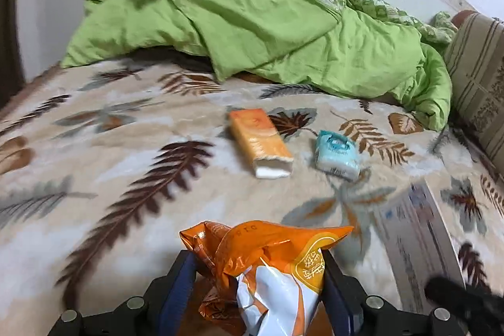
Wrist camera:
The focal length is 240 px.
Taking depth into account, what's the distance between the small teal packet at (336,155) and the crumpled orange-and-white snack wrapper at (268,280)? A rough figure will do.
23 centimetres

Before the grasp: does the small teal packet fit within a 4 centimetres grip aperture?
No

Quick one: the cream blanket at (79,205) or the rumpled green duvet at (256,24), which is farther out from the camera?
The rumpled green duvet

Camera-wise, the crumpled orange-and-white snack wrapper or the orange box, which is closer?
The crumpled orange-and-white snack wrapper

Say how far the orange box at (259,147) is from the rumpled green duvet. A rough figure will do.
31 centimetres

